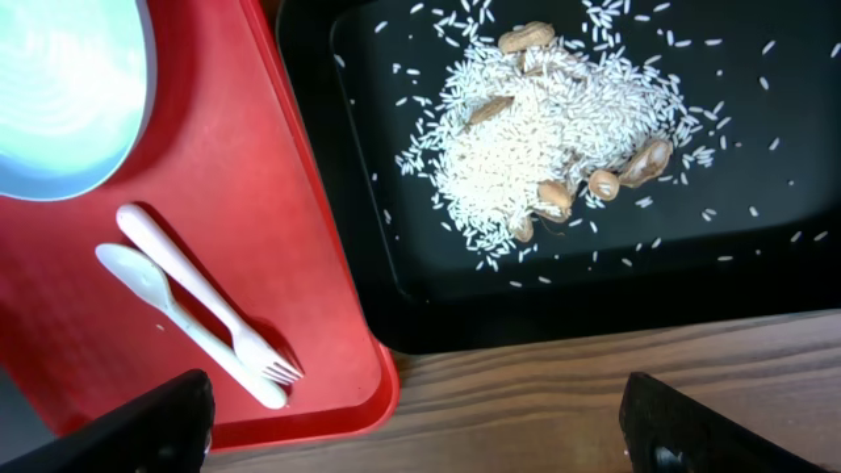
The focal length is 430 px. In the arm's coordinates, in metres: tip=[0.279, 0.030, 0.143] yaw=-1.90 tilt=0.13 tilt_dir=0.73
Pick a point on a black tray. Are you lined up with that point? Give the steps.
Black tray: at (442, 306)
Going straight down, the gripper lands at: (450, 202)
Gap right in the image ≈ -0.003 m
Gap up in the image ≈ -0.066 m
Image right, in the arm's axes = (cos(yaw), sin(yaw)) = (cos(-1.90), sin(-1.90)) = (-0.323, -0.946)
Image up, in the arm's axes = (-sin(yaw), cos(yaw)) = (0.946, -0.323)
Move = gap right × image right + gap up × image up = -0.003 × (-0.323, -0.946) + (-0.066) × (0.946, -0.323) = (-0.061, 0.024) m
Target = tip + move = (0.279, 0.030) + (-0.061, 0.024) = (0.218, 0.054) m
Length of the move = √((-0.061)² + 0.024²) = 0.066 m
Lined up (within 0.02 m)? 0.066 ≥ 0.02, so no
